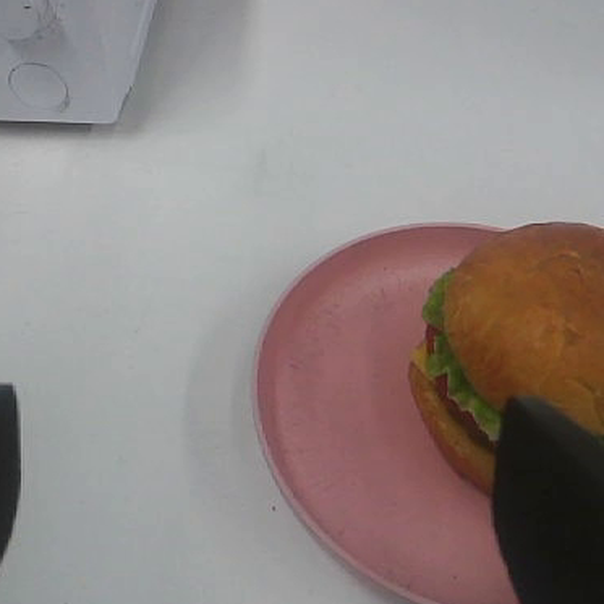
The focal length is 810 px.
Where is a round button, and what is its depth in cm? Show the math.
Position in the image: (34, 83)
Endpoints: (10, 86), (67, 86)
Size in pixels = 67 - 10 = 57 px
Physical size ≈ 3.5 cm
Distance = focal length · physical size / size in pixels = 810 · 3.5 / 57 = 49.7 cm
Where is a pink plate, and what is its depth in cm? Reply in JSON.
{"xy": [358, 467], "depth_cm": 35.8}
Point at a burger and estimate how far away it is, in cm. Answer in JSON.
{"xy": [556, 313], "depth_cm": 29.8}
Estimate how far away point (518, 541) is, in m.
0.121
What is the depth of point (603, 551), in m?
0.096
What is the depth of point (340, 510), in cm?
34.0
